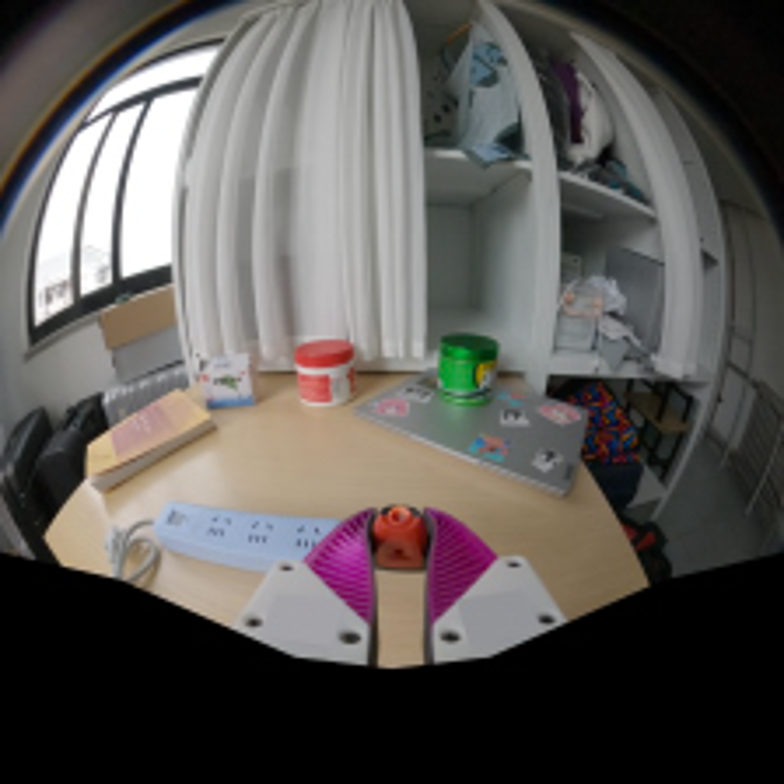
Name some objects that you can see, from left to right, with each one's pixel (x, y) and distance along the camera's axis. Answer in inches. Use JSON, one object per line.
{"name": "white power strip", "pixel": [225, 537], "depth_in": 8.0}
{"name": "cardboard box", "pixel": [225, 383], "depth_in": 18.5}
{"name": "white jar red lid", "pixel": [320, 351], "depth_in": 18.3}
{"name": "green container", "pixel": [467, 365], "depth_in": 16.7}
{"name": "gray laptop", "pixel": [526, 435], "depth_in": 14.3}
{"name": "small white box", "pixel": [568, 264], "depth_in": 34.1}
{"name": "clear plastic box", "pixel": [579, 306], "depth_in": 21.5}
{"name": "colorful bag", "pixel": [610, 435], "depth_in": 25.1}

